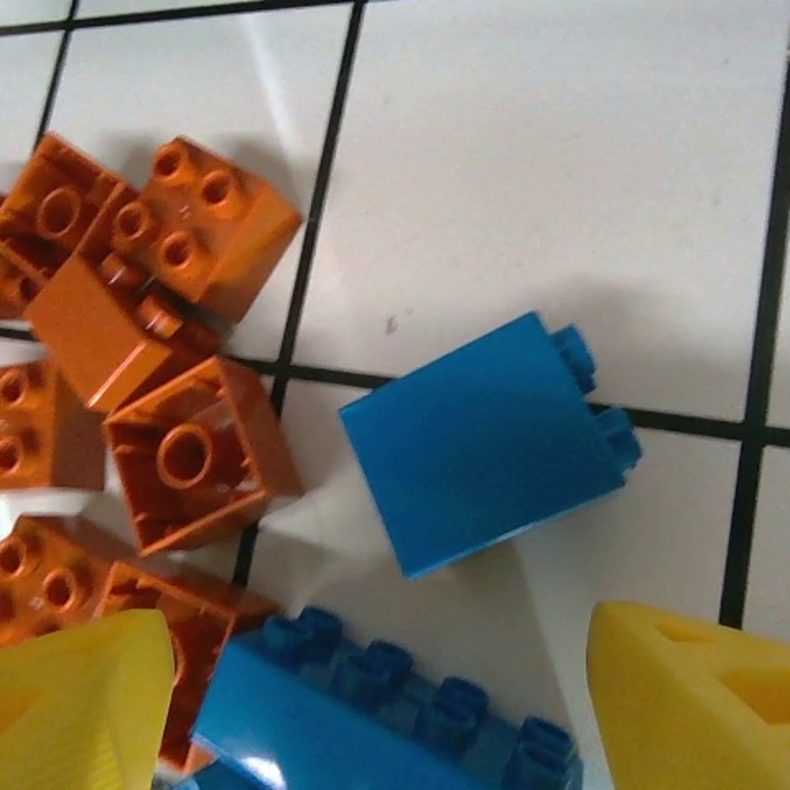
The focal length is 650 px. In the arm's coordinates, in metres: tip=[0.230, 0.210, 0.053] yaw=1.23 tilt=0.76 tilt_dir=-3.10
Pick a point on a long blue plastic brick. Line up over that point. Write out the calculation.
Long blue plastic brick: at (379, 705)
Spot straight below the gripper: (447, 614)
Offset right in the picture ~ -0.006 m
Offset up in the picture ~ -0.013 m
Picture right, in the arm's axes = (cos(yaw), sin(yaw)) = (cos(1.23), sin(1.23)) = (0.334, 0.942)
Picture up, in the arm's axes = (-sin(yaw), cos(yaw)) = (-0.942, 0.334)
Move = offset right * picture right + offset up * picture up = -0.006 * (0.334, 0.942) + (-0.013) * (-0.942, 0.334) = (0.010, -0.010) m
Goal = tip + move = (0.230, 0.210) + (0.010, -0.010) = (0.240, 0.200) m
Length of the move = sqrt(0.010**2 + (-0.010)**2) = 0.014 m
Lined up to begin with (within 0.02 m)? 0.014 < 0.02, so yes
